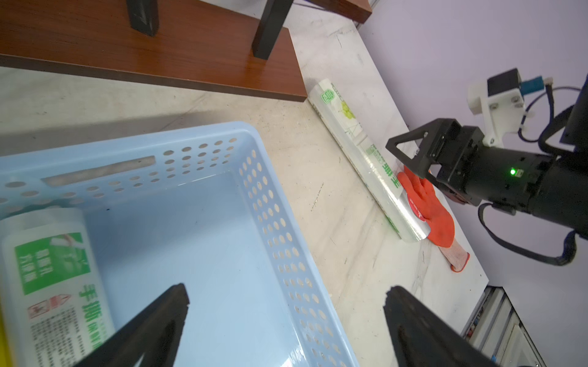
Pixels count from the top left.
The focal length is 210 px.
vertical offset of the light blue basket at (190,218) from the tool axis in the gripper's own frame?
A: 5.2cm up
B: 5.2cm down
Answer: B
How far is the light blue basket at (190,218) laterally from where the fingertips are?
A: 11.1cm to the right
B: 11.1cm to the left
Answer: B
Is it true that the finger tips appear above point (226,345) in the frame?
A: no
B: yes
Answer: B
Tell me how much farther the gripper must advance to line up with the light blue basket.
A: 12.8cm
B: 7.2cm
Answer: A
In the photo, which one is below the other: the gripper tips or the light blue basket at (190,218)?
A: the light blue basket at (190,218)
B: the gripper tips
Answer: B
